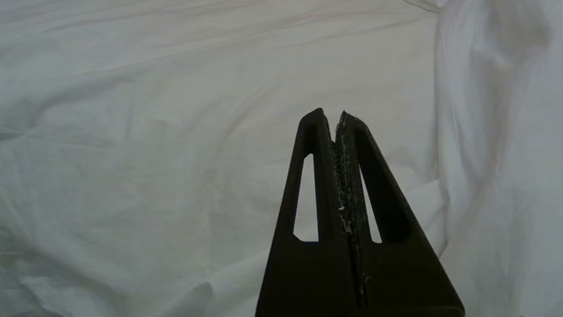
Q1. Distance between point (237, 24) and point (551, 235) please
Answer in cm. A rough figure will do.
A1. 41

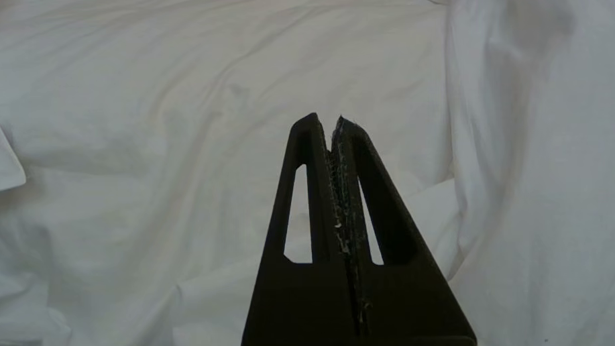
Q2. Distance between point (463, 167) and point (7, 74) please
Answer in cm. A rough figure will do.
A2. 43

